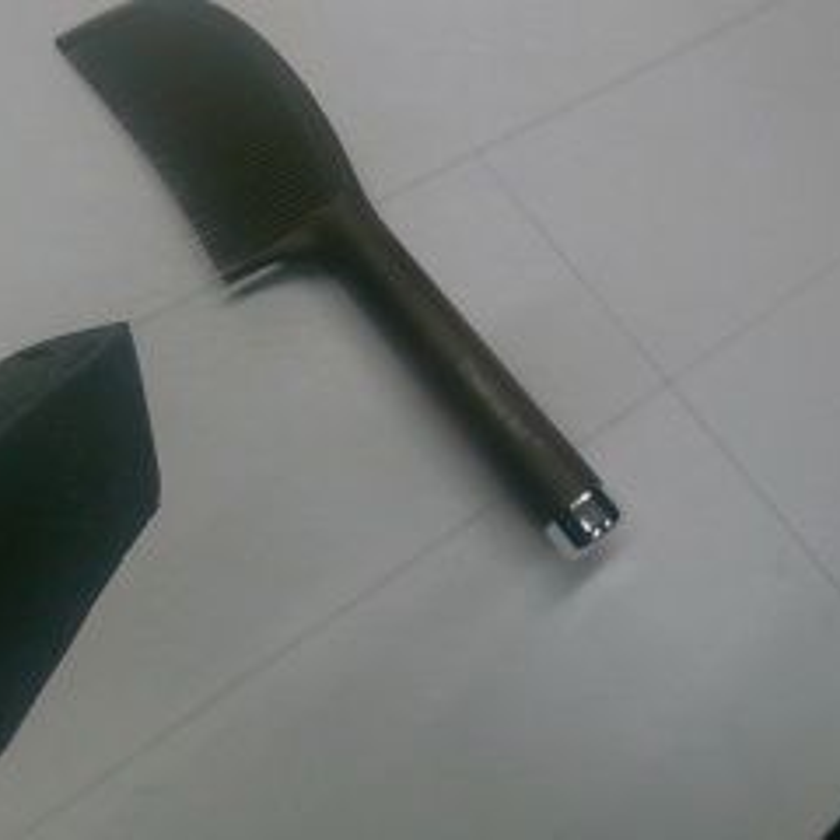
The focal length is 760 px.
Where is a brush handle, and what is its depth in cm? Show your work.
Position in the image: (537, 460)
Edge pixels: (439, 392), (491, 350)
Size in pixels = sqrt((491 - 439)^2 + (392 - 350)^2) = 67 px
Actual size: about 1.7 cm
Distance = focal length * actual size / size in pixels = 760 * 1.7 / 67 = 19.3 cm
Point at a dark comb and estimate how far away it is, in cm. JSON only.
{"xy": [208, 96], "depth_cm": 22.4}
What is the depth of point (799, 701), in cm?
18.6
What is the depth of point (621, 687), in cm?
18.2
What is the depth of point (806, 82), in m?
0.262
